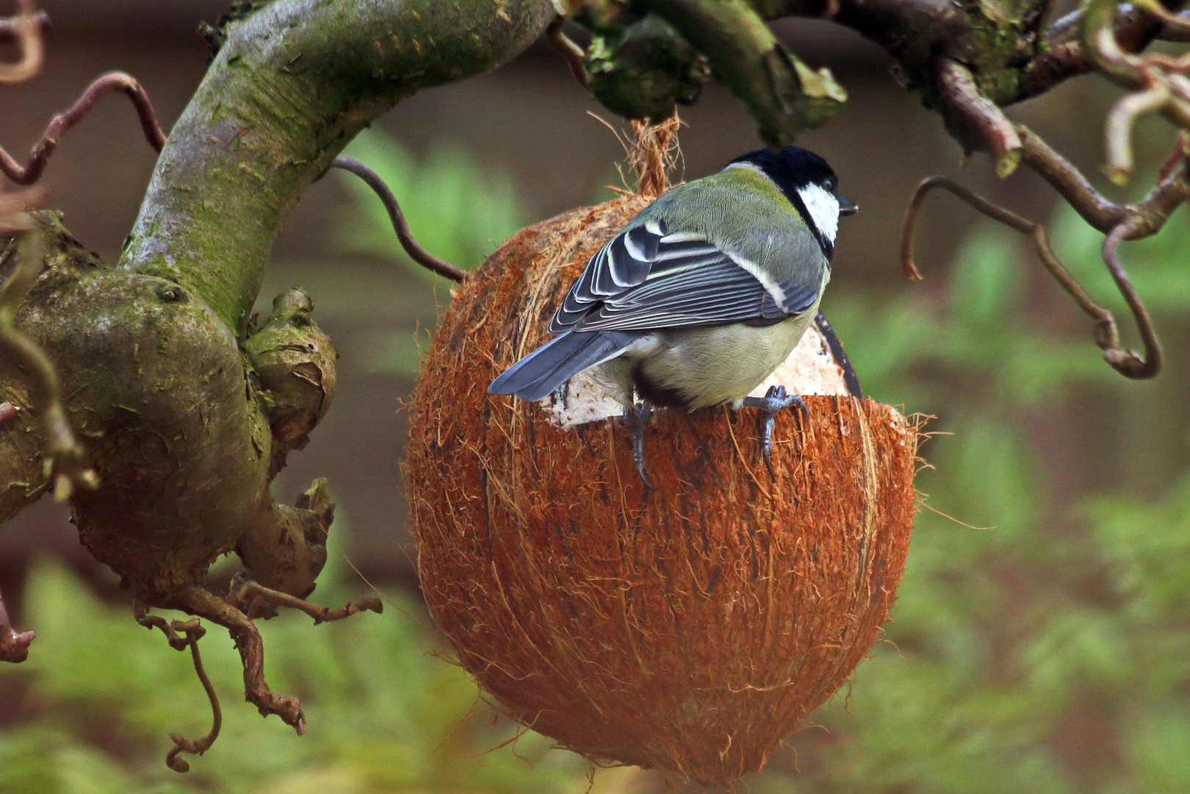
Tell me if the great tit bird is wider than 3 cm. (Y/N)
Y

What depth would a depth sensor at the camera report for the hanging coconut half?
41.5 cm

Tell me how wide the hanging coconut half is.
12.5 cm

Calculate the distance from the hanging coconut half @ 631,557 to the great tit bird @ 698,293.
7.1 cm

